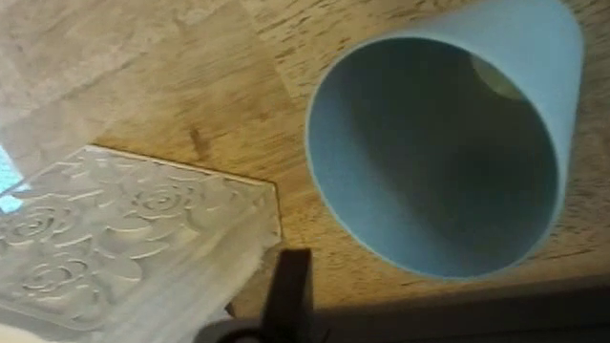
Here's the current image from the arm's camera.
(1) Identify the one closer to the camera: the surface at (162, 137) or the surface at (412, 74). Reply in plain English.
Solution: From the camera's viewpoint, the closer of the surface at (162, 137) and the surface at (412, 74) is the surface at (412, 74).
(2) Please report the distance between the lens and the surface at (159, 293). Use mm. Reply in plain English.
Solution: The surface at (159, 293) is at a depth of 363mm.
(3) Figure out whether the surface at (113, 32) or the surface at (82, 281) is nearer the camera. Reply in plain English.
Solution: Between the surface at (113, 32) and the surface at (82, 281), the nearer to the camera turns out to be the surface at (82, 281).
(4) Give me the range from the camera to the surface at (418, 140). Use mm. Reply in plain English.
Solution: From the look of it, the surface at (418, 140) is 292mm from the camera.
